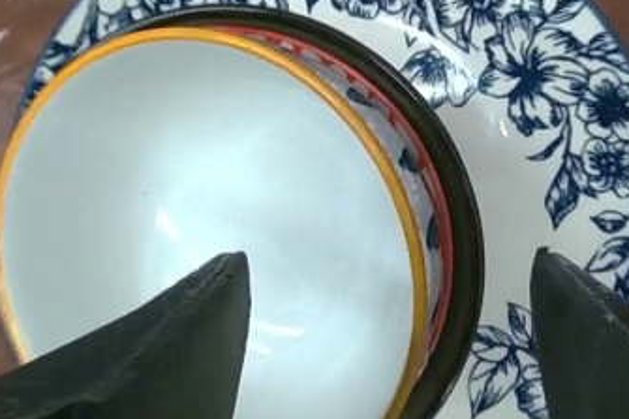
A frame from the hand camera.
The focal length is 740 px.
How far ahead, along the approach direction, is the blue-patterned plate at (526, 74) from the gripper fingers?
The approach-axis offset between the TCP and the blue-patterned plate at (526, 74) is 99 mm.
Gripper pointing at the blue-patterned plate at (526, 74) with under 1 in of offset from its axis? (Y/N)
N.
